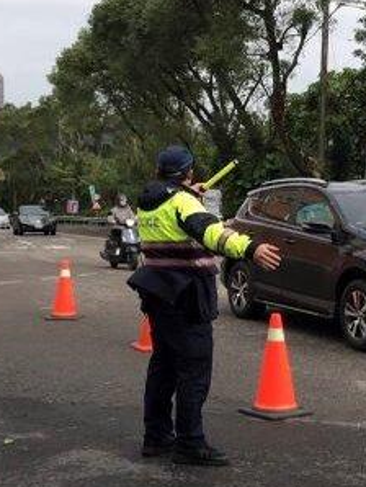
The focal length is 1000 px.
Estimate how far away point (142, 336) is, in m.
9.46
